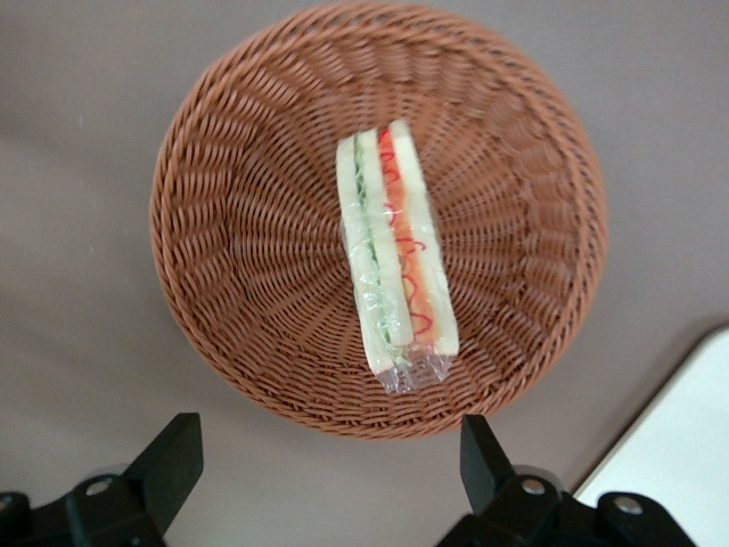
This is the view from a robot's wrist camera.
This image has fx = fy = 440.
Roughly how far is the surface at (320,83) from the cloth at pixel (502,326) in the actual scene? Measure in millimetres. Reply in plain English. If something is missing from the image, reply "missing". missing
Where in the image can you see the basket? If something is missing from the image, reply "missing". (252,252)
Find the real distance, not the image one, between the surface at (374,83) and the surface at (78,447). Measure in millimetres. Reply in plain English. approx 442 millimetres
